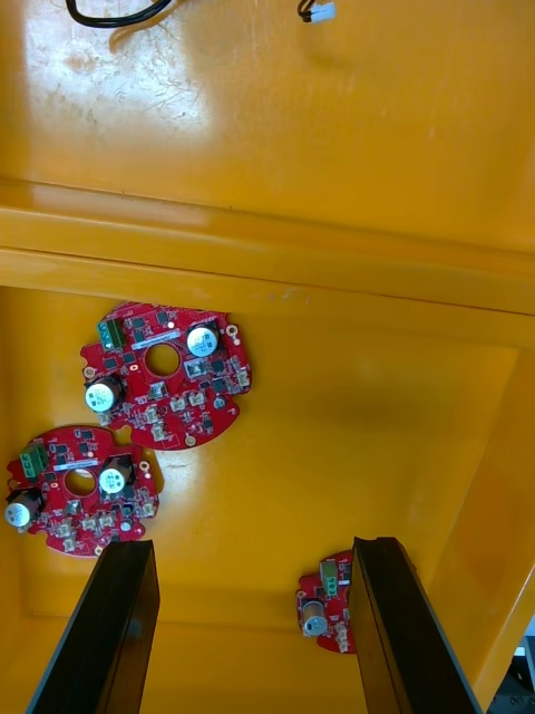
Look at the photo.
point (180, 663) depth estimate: 32 cm
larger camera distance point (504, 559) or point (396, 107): point (504, 559)
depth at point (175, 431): 25 cm
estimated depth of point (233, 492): 29 cm
